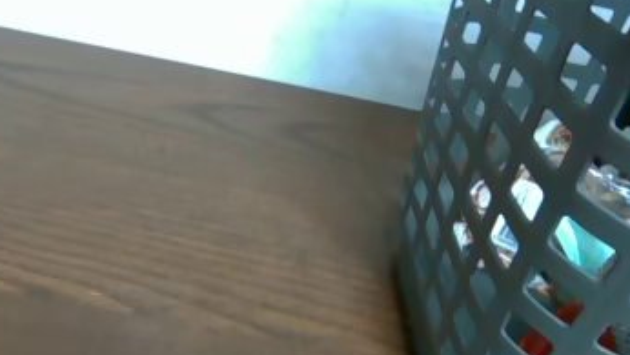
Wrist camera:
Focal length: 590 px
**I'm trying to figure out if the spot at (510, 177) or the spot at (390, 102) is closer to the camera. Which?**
spot at (510, 177)

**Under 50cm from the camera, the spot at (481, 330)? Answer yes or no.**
yes

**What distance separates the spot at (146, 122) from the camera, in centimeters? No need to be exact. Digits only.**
49

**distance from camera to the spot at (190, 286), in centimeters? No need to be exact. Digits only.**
34

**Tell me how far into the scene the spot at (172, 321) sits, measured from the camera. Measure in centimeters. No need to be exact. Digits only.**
31

